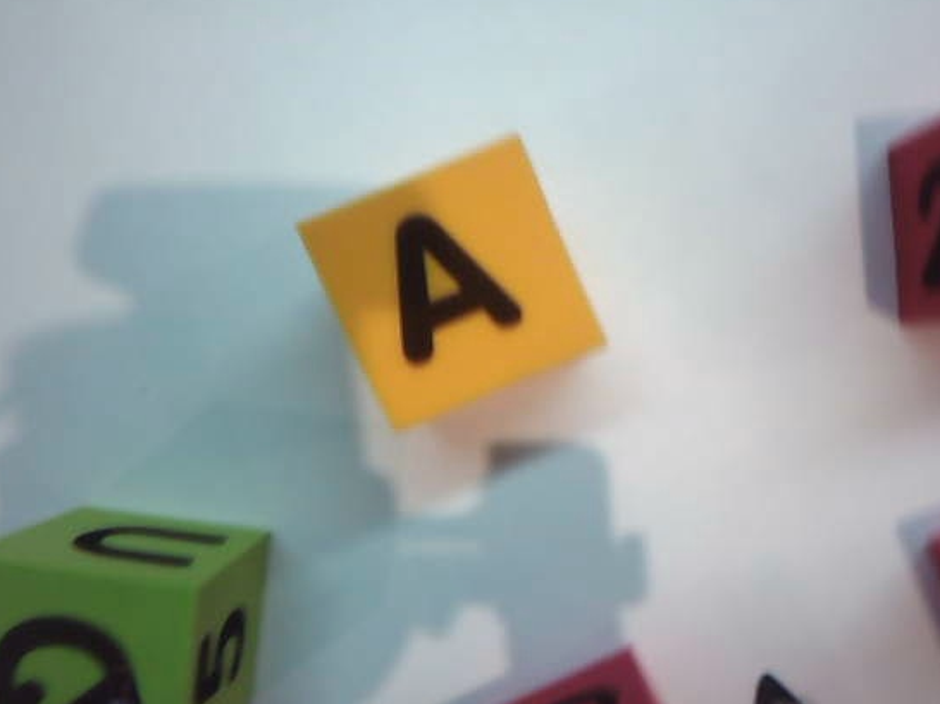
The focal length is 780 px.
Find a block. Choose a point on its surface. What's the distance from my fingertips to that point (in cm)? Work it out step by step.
Where the fingertips would meet: pixel (442, 702), depth ≈ 9.5 cm
Block: pixel (445, 271), depth ≈ 16.2 cm
Ahead = object depth − fingertip depth = 16.2 − 9.5 = 6.7 cm
Right of the fingertips ≈ -0.6 cm
Down from the fingertips ≈ -6.2 cm
Distance = √(ahead² + right² + down²) = √(6.7² + (-0.6)² + (-6.2)²) = 9.1 cm
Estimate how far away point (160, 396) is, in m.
0.21
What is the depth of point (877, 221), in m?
0.21
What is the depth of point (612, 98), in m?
0.21
